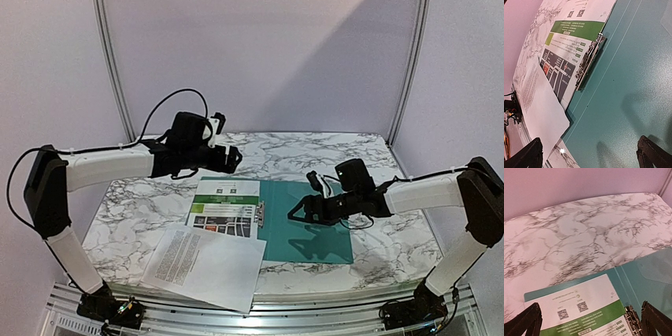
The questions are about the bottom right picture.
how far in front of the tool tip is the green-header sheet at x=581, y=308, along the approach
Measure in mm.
The forward distance from the fingertips along the tool axis to the green-header sheet at x=581, y=308 is 101 mm.
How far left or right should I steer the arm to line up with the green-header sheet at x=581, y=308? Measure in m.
The TCP must translate sideways to align with the green-header sheet at x=581, y=308, by 0.021 m to the left.
